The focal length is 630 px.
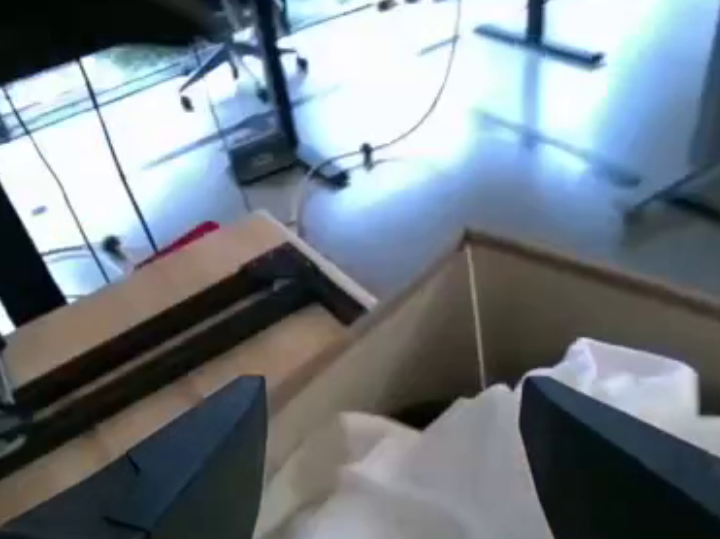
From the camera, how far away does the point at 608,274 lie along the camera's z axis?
10.26 inches

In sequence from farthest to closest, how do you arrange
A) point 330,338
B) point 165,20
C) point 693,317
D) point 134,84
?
point 134,84, point 330,338, point 693,317, point 165,20

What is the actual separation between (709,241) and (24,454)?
6.216 ft

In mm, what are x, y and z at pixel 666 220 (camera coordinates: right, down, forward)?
(940, -150, 1975)

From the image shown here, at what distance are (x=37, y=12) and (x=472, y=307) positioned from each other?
0.236m

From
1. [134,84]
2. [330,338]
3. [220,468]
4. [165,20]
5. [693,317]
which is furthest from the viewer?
[134,84]

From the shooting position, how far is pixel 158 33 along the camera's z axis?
5.23 inches

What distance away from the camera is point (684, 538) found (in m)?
0.065

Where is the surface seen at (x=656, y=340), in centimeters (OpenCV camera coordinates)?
(12.0, 2.9, 25.7)

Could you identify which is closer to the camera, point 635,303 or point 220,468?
point 220,468

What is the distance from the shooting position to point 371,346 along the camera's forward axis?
0.276 meters

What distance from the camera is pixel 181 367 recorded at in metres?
0.553

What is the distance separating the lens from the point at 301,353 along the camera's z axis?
0.552 meters

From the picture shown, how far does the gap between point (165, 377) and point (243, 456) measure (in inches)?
19.36

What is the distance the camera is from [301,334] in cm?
57.0

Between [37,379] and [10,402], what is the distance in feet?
0.108

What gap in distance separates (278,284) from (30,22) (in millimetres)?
483

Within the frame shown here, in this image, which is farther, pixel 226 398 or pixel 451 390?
pixel 451 390

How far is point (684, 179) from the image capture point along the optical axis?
6.853 feet

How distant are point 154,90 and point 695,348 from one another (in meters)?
3.371

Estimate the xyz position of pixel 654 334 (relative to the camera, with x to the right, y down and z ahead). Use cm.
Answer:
(11.9, 2.7, 25.7)

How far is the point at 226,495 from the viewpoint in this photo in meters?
0.078

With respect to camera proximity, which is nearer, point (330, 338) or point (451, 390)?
point (451, 390)
